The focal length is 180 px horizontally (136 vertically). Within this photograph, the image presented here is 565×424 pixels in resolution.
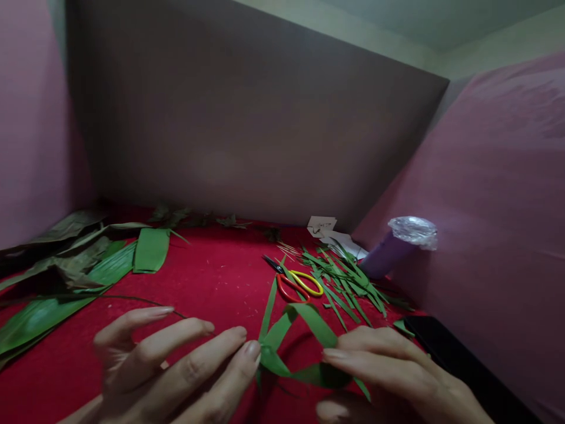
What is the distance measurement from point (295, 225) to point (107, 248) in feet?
1.680

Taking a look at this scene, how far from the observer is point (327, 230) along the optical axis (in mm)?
701

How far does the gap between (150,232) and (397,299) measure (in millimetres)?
597

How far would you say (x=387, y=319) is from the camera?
373mm

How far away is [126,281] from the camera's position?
29.8 centimetres

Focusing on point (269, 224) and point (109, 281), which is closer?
point (109, 281)

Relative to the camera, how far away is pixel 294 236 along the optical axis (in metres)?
0.592

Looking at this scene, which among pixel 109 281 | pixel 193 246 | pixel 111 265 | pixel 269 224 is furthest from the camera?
pixel 269 224

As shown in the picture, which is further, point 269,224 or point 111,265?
point 269,224

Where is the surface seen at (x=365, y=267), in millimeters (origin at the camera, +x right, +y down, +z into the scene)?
(217, 194, 507)

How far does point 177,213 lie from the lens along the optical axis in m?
0.516

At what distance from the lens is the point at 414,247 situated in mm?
456

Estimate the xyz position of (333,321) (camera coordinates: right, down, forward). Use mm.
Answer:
(89, 256, 330)

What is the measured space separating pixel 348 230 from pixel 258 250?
38.7 cm

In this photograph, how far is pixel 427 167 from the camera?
1.590 ft

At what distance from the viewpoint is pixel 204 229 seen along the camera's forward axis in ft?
1.624

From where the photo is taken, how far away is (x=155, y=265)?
34.2 cm

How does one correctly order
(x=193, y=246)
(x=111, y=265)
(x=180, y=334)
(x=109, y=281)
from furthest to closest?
1. (x=193, y=246)
2. (x=111, y=265)
3. (x=109, y=281)
4. (x=180, y=334)

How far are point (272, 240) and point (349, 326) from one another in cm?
29.8

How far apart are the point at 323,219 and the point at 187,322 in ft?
2.040

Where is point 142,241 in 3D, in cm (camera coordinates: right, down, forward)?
(-30.8, 8.7, 37.8)

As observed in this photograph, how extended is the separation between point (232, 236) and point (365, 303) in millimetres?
365
